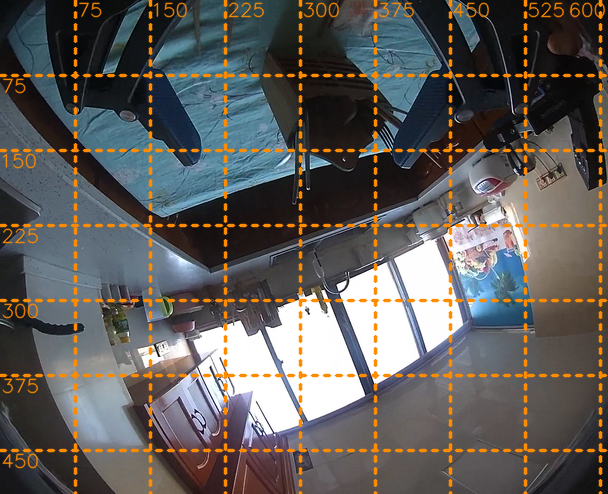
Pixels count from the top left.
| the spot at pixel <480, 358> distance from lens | 1.411 m |
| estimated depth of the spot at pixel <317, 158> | 0.594 m |
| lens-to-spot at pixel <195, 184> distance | 0.494 m |
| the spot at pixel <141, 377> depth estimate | 0.828 m |
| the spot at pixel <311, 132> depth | 0.278 m |
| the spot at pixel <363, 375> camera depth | 1.787 m |
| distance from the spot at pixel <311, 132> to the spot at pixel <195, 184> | 0.333 m |
